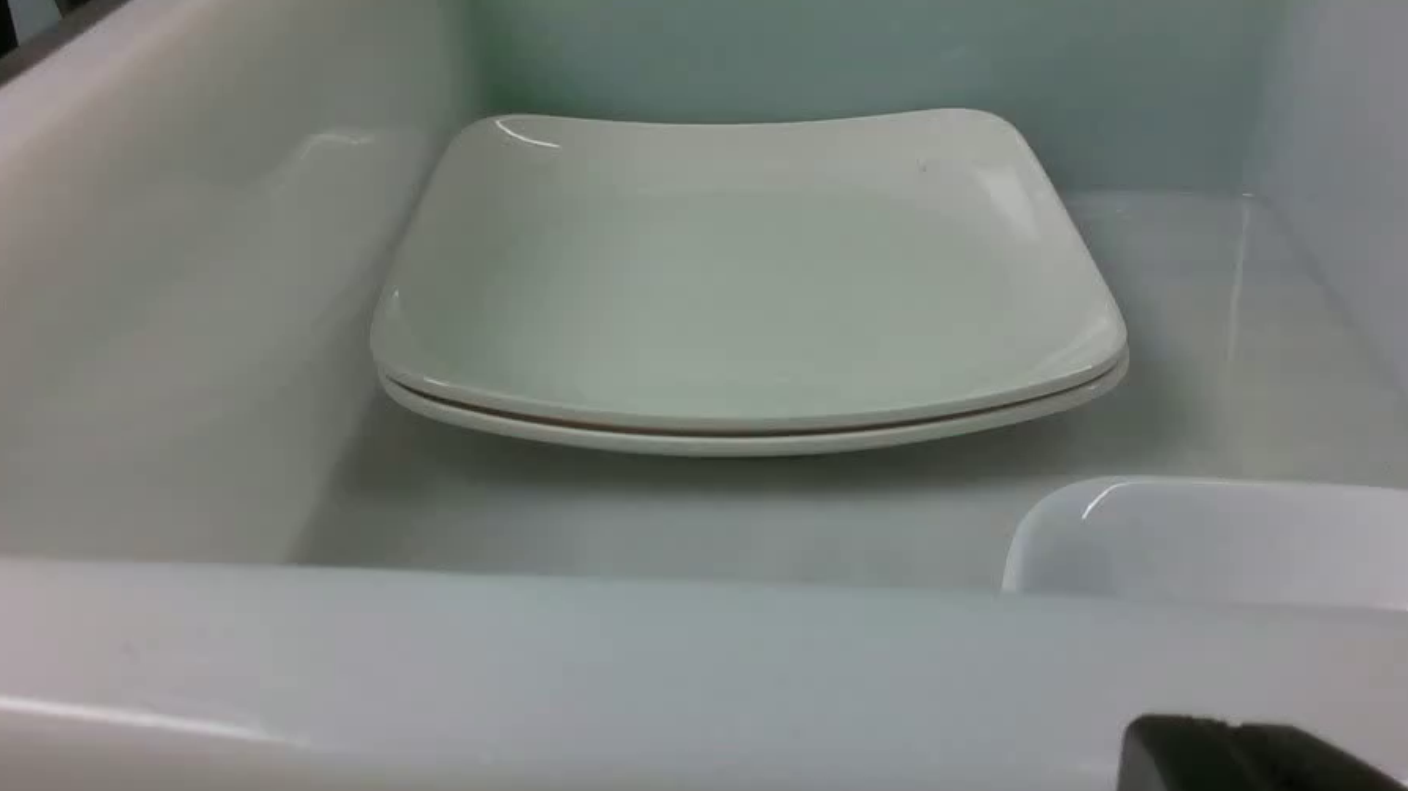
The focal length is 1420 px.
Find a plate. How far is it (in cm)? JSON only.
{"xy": [818, 276], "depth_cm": 49.9}
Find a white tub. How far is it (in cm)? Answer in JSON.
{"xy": [670, 744], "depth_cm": 13.3}
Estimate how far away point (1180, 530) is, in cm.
34.0
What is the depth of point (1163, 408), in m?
0.455
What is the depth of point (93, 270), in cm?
31.3
